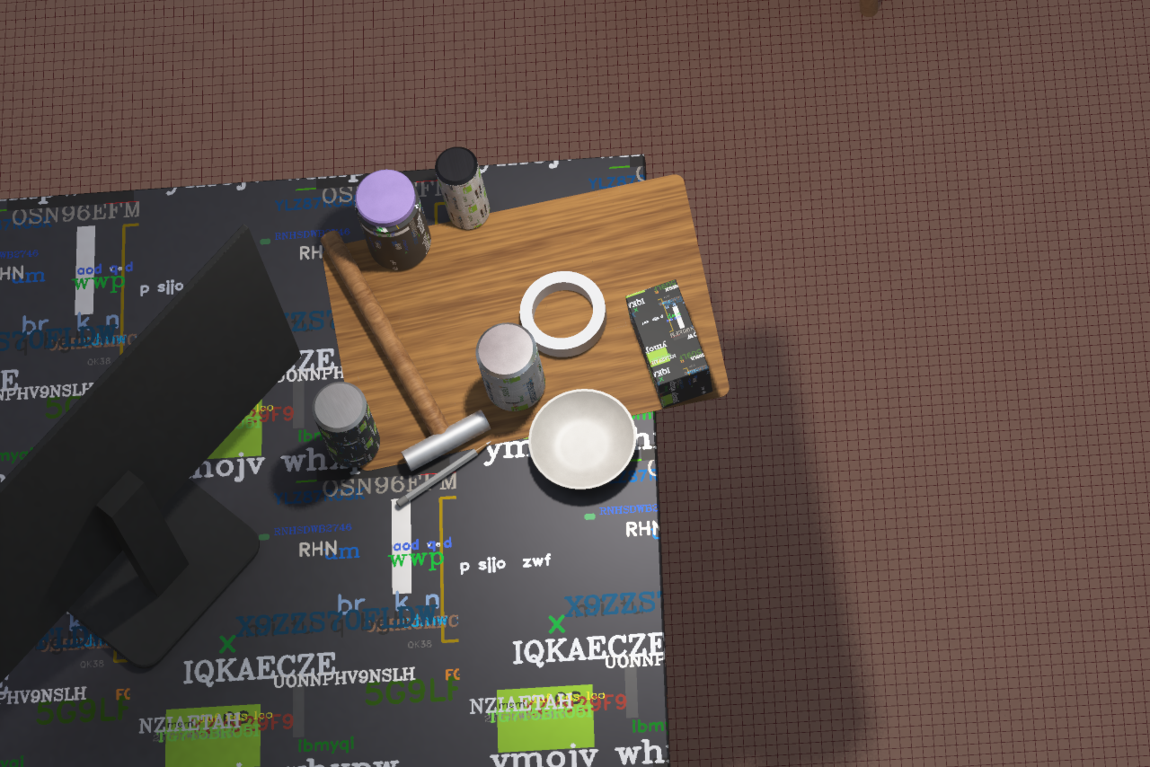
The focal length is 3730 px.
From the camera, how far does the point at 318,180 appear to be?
15.518 ft

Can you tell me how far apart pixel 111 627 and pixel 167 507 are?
0.165 m

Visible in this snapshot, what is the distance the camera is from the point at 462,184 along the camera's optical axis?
4.562m

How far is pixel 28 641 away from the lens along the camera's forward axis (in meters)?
4.358

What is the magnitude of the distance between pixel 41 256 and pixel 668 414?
1.088 meters

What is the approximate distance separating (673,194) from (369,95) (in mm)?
1111

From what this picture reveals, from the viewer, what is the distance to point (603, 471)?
14.854ft

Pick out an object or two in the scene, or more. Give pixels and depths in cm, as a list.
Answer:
- pencil [440,475]: 454.4 cm
- monitor [130,468]: 429.7 cm

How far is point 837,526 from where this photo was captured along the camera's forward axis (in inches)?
209.70

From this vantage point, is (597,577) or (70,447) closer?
(70,447)

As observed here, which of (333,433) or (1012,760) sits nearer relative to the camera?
(333,433)

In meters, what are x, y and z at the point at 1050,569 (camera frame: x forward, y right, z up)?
(5.270, 0.672, -0.263)

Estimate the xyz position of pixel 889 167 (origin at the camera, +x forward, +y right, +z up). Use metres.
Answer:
(5.541, 0.468, 0.321)

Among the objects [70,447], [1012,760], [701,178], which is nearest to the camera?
[70,447]

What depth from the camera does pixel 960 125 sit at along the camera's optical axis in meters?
5.557

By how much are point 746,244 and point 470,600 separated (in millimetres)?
1191

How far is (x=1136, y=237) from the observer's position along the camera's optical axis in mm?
5458

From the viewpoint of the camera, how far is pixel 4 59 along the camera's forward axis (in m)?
5.762
